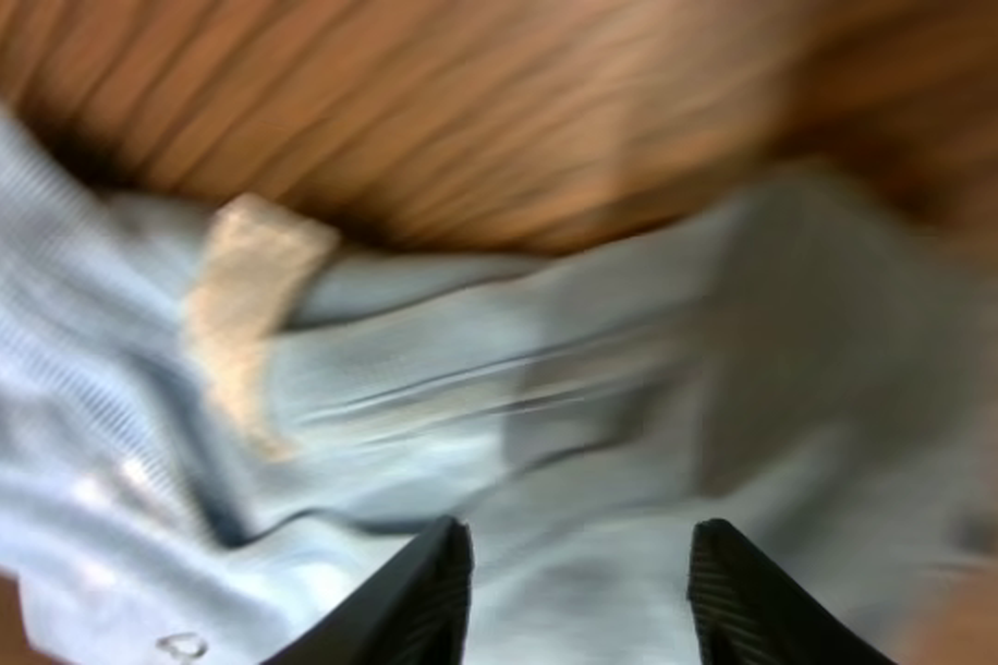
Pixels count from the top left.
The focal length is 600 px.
Q: Tell me the gap between the fingertips and the grey garment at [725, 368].
A: ~4.6 centimetres
